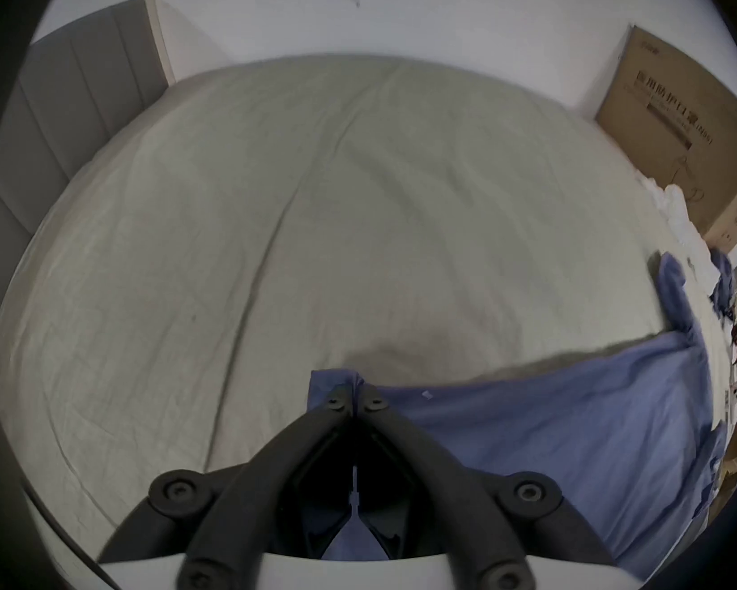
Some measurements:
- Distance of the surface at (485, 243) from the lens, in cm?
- 18.4 cm
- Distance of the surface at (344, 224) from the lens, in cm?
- 18.0 cm
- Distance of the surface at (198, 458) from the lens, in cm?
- 10.4 cm
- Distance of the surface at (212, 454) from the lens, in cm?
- 10.7 cm
